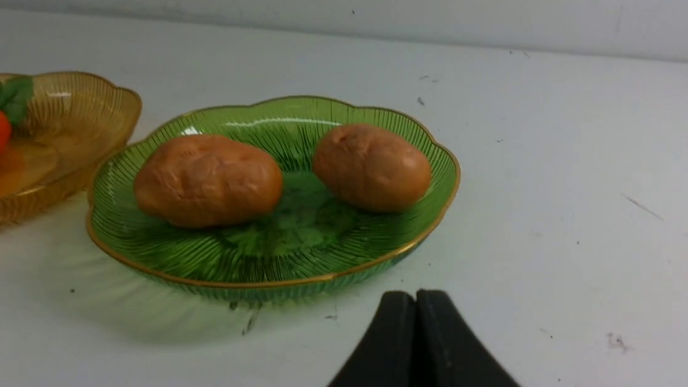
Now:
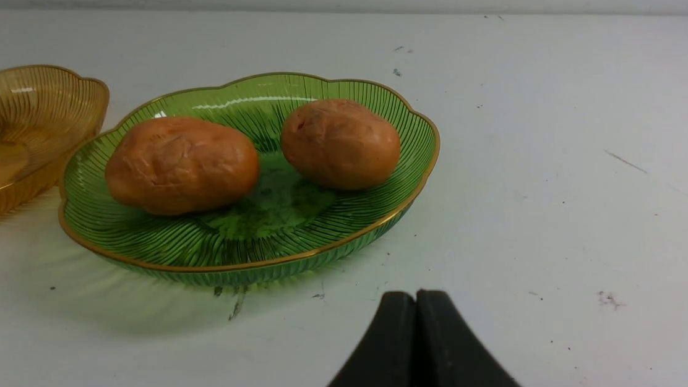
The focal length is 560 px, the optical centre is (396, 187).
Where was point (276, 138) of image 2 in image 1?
[299, 158]
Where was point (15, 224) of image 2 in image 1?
[41, 225]
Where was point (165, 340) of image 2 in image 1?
[179, 351]
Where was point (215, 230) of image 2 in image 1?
[234, 245]
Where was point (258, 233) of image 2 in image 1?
[276, 251]
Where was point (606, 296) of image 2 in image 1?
[615, 338]
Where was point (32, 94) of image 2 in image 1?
[66, 99]
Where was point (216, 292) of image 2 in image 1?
[232, 307]
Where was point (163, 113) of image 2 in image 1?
[193, 128]
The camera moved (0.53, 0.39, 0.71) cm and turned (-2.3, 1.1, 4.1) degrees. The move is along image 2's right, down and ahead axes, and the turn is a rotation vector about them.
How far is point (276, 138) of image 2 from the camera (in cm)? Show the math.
Match in image 1: (299, 158)
Lens distortion: small
Corrected for the turn = (299, 158) rotated by (2.3, -1.1, -4.1) degrees = (285, 143)
Disparity in x = 285 − 276 = 9 px, too small to triangulate
Depth by eye ≈ 45.7 cm
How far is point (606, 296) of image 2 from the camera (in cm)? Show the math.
Match in image 1: (615, 338)
Lens distortion: small
Corrected for the turn = (615, 338) rotated by (2.3, -1.1, -4.1) degrees = (610, 298)
Disparity in x = 610 − 606 = 4 px, too small to triangulate
Depth by eye ≈ 32.2 cm
